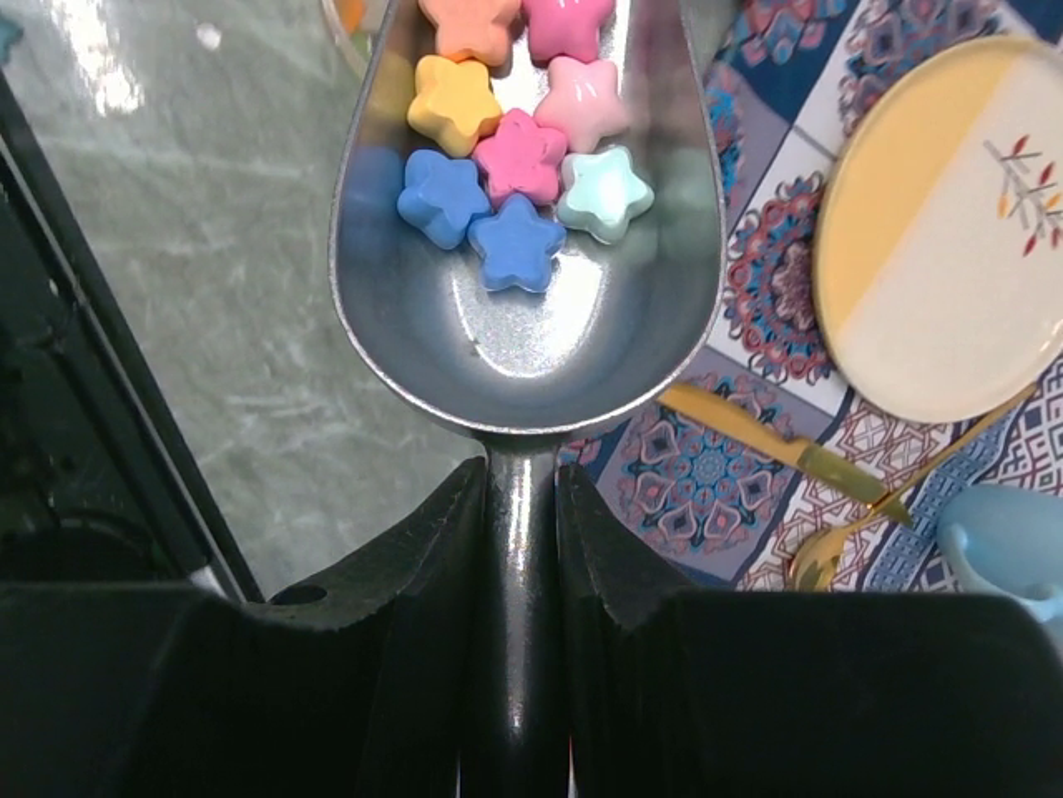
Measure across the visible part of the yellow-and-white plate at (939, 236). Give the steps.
Real size ≈ 19.8 cm
Edges: (938, 57), (938, 421)
Size in the image = 421 − 57 = 364 px
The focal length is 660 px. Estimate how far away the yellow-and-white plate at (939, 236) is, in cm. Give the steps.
Depth = focal length × real size / size in the image = 660 × 19.8 / 364 = 35.9 cm
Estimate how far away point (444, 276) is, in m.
0.157
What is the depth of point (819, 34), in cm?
31.6
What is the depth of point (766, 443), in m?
0.368
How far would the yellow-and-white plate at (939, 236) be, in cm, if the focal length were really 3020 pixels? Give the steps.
Depth = focal length × real size / size in the image = 3020 × 19.8 / 364 = 164.3 cm
